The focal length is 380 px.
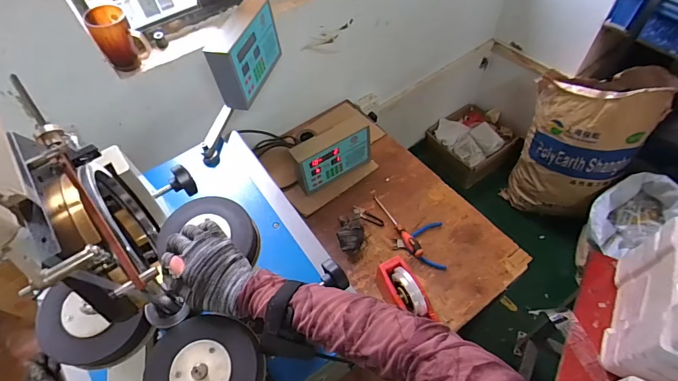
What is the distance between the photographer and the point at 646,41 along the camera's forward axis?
1.194 m

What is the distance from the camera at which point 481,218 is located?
97.3 centimetres

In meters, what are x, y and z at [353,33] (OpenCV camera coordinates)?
(0.046, -0.482, 1.162)

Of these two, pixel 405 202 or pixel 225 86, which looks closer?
pixel 225 86

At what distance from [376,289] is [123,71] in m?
0.765

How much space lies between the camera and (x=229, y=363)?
0.455m

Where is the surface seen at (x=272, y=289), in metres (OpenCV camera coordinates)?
(-0.082, 0.122, 0.464)

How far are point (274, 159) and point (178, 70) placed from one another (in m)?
0.349

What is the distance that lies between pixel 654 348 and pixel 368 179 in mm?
716

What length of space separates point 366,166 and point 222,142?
0.432 meters

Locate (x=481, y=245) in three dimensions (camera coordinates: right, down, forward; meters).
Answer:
(0.369, 0.142, 0.970)

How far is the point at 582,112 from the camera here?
1246mm

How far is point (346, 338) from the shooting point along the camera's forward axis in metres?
0.393

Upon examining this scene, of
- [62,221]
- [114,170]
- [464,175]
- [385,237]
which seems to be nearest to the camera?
[62,221]

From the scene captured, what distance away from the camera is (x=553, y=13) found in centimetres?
133.9

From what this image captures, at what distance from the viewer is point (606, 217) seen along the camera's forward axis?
4.226 feet

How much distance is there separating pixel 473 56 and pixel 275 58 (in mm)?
1037

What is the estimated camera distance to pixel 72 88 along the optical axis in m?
0.796

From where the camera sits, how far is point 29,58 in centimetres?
72.0

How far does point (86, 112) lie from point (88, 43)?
0.150 meters

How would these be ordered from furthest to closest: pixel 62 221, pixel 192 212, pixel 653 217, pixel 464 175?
1. pixel 464 175
2. pixel 653 217
3. pixel 192 212
4. pixel 62 221

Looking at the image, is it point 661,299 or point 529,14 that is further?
point 529,14

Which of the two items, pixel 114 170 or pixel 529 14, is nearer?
pixel 114 170
